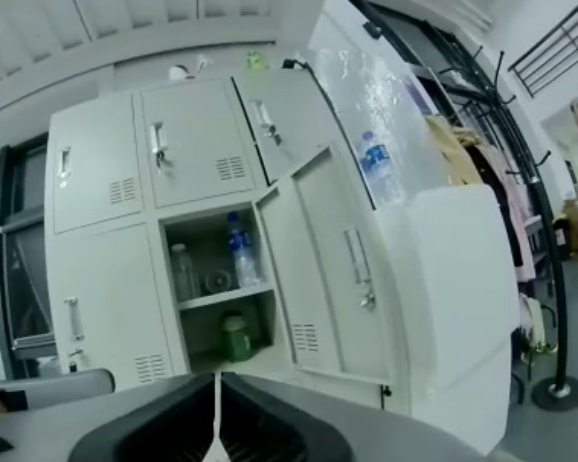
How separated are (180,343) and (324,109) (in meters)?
0.797

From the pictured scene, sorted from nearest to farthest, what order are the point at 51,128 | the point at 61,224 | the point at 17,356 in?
the point at 61,224 → the point at 51,128 → the point at 17,356

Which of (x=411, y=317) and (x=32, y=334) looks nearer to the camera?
(x=411, y=317)

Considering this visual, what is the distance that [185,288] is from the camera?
596 mm

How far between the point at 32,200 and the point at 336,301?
6.437 feet

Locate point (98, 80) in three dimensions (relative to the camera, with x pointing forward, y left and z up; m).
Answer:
(0.980, 1.062, 0.989)

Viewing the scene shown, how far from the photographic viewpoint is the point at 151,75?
3.602 feet

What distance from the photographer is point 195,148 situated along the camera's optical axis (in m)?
0.571

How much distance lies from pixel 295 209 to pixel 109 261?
1.443 feet

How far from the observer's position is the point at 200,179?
551 mm

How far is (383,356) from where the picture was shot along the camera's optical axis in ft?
1.160

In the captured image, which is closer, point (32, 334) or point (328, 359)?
point (328, 359)

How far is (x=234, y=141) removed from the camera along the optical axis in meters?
0.611

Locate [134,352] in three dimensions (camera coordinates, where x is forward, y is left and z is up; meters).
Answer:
(0.384, 0.327, -0.270)

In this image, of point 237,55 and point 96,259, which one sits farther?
point 237,55

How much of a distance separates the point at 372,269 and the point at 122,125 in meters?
0.715

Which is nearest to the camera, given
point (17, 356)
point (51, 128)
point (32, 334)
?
point (51, 128)

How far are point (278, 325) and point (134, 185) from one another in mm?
549

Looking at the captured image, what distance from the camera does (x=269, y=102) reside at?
0.664 metres

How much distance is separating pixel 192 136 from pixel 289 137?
263mm

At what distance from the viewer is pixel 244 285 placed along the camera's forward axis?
633mm

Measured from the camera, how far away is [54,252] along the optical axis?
37.4 cm

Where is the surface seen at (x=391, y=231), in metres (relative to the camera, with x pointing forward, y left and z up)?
(0.631, -0.273, 0.004)
